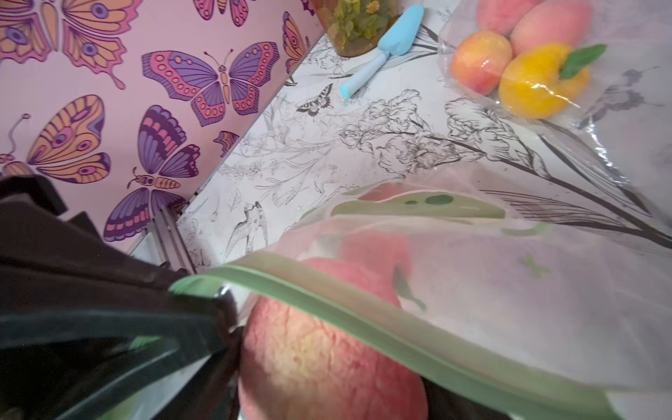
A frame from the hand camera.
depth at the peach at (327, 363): 6.7 centimeters.
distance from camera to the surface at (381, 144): 37.6 centimeters.
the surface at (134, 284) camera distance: 6.7 centimeters.
